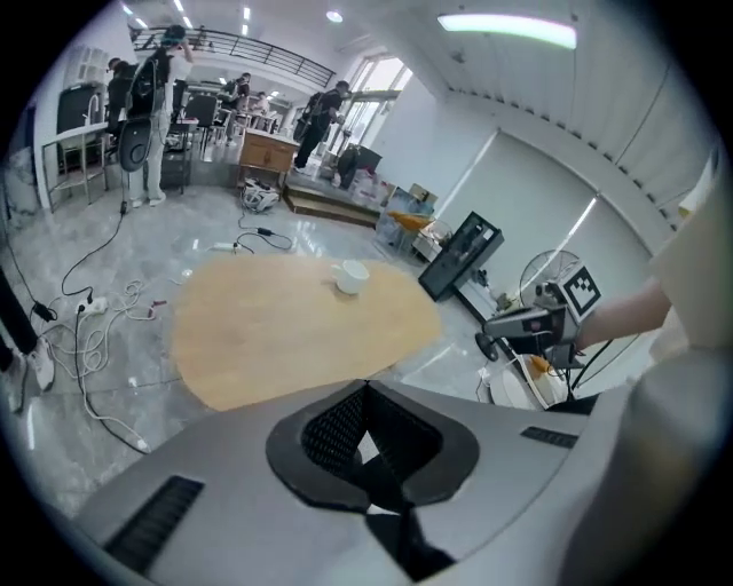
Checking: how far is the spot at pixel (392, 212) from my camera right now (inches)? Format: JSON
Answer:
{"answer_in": 84.6}
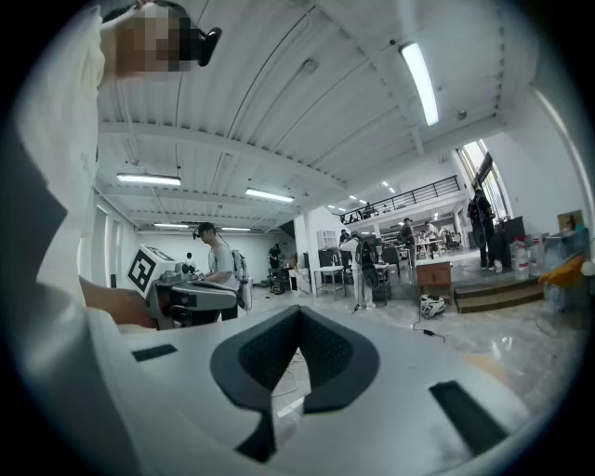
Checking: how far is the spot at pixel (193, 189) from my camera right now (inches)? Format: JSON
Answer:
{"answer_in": 112.2}
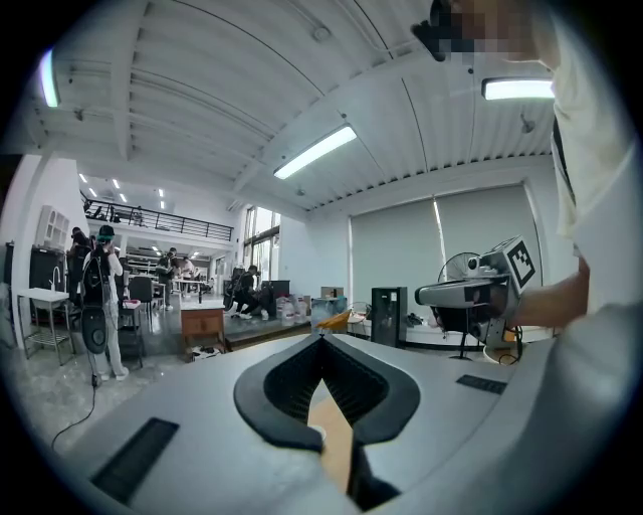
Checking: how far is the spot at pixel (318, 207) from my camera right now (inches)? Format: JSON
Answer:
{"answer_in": 151.3}
